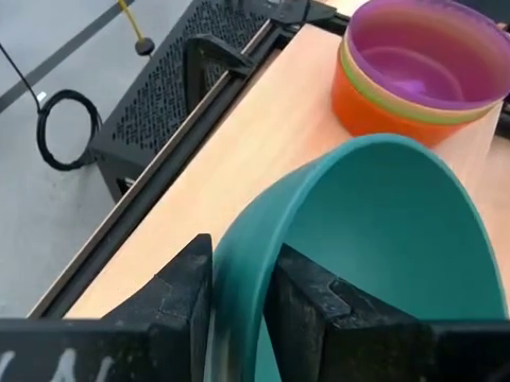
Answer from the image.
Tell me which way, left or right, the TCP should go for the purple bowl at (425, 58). Right.
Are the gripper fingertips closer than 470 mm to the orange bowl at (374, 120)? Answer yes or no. Yes.
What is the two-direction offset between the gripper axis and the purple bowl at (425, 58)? Right by 176 mm / up by 65 mm.
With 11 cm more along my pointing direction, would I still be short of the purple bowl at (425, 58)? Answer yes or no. Yes.
